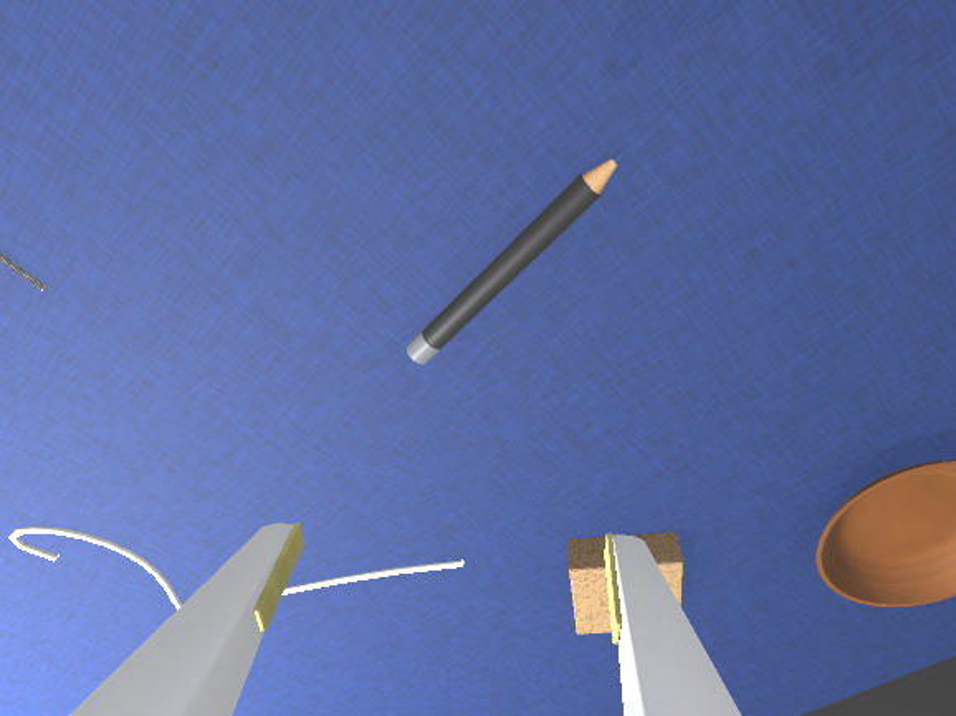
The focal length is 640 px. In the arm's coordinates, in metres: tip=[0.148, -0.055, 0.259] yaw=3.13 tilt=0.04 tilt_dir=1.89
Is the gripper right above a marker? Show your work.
Marker: pixel (513, 260)
Where the gripper would land: (499, 223)
Gap right in the picture ≈ 0.007 m
Gap up in the picture ≈ -0.013 m
Picture right, in the arm's axes = (cos(yaw), sin(yaw)) = (cos(3.13), sin(3.13)) = (-1.000, 0.012)
Picture up, in the arm's axes = (-sin(yaw), cos(yaw)) = (-0.012, -1.000)
Move = gap right * picture right + gap up * picture up = 0.007 * (-1.000, 0.012) + (-0.013) * (-0.012, -1.000) = (-0.007, 0.013) m
Target = tip + move = (0.148, -0.055) + (-0.007, 0.013) = (0.141, -0.042) m
Length of the move = sqrt((-0.007)^2 + 0.013^2) = 0.015 m
Lined up (within 0.02 m)? 0.015 < 0.02, so yes
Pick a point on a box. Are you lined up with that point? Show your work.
Box: pixel (594, 576)
Where the gripper would land: (499, 223)
Gap right in the picture ≈ 0.060 m
Gap up in the picture ≈ -0.215 m
Picture right, in the arm's axes = (cos(yaw), sin(yaw)) = (cos(3.13), sin(3.13)) = (-1.000, 0.012)
Picture up, in the arm's axes = (-sin(yaw), cos(yaw)) = (-0.012, -1.000)
Move = gap right * picture right + gap up * picture up = 0.060 * (-1.000, 0.012) + (-0.215) * (-0.012, -1.000) = (-0.057, 0.216) m
Target = tip + move = (0.148, -0.055) + (-0.057, 0.216) = (0.091, 0.161) m
Length of the move = sqrt((-0.057)^2 + 0.216^2) = 0.223 m
Lined up (within 0.02 m)? 0.223 >= 0.02, so no
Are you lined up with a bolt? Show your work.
Bolt: pixel (22, 273)
Where the gripper would land: (499, 223)
Gap right in the picture ≈ -0.232 m
Gap up in the picture ≈ -0.030 m
Picture right, in the arm's axes = (cos(yaw), sin(yaw)) = (cos(3.13), sin(3.13)) = (-1.000, 0.012)
Picture up, in the arm's axes = (-sin(yaw), cos(yaw)) = (-0.012, -1.000)
Move = gap right * picture right + gap up * picture up = -0.232 * (-1.000, 0.012) + (-0.030) * (-0.012, -1.000) = (0.232, 0.027) m
Target = tip + move = (0.148, -0.055) + (0.232, 0.027) = (0.380, -0.028) m
Length of the move = sqrt(0.232^2 + 0.027^2) = 0.234 m
Lined up (within 0.02 m)? 0.234 >= 0.02, so no
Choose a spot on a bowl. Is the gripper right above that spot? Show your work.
Bowl: pixel (928, 533)
Where the gripper would land: (499, 223)
Gap right in the picture ≈ 0.271 m
Gap up in the picture ≈ -0.193 m
Picture right, in the arm's axes = (cos(yaw), sin(yaw)) = (cos(3.13), sin(3.13)) = (-1.000, 0.012)
Picture up, in the arm's axes = (-sin(yaw), cos(yaw)) = (-0.012, -1.000)
Move = gap right * picture right + gap up * picture up = 0.271 * (-1.000, 0.012) + (-0.193) * (-0.012, -1.000) = (-0.269, 0.196) m
Target = tip + move = (0.148, -0.055) + (-0.269, 0.196) = (-0.121, 0.141) m
Length of the move = sqrt((-0.269)^2 + 0.196^2) = 0.333 m
Lined up (within 0.02 m)? 0.333 >= 0.02, so no
